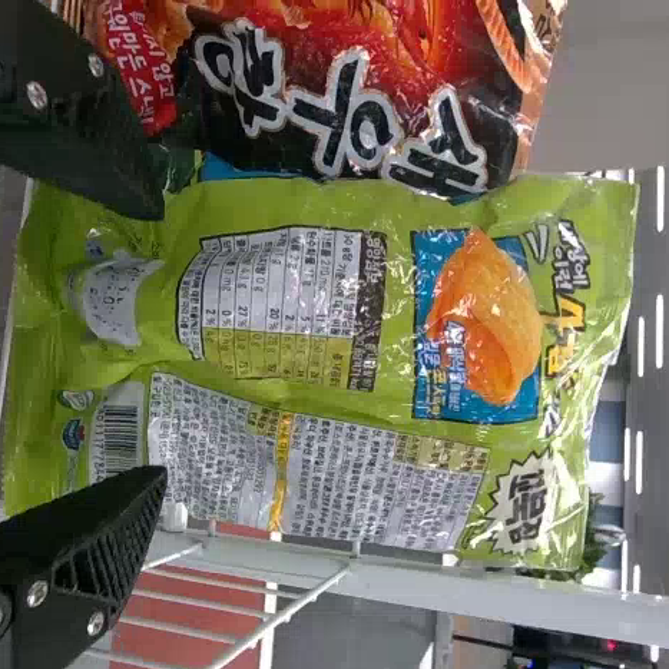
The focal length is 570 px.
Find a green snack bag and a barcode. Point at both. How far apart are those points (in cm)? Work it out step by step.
Green snack bag: at (367, 361), depth ≈ 19.4 cm
Barcode: at (119, 421), depth ≈ 20.5 cm
Difference across the image ≈ 9.3 cm
Depth difference = 20.5 - 19.4 = 1.1 cm
Distance = sqrt(difference across the image^2 + depth difference^2) = sqrt(9.3^2 + 1.1^2) = 9.4 cm
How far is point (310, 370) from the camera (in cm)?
19.3
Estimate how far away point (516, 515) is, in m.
0.232
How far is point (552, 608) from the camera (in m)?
0.223
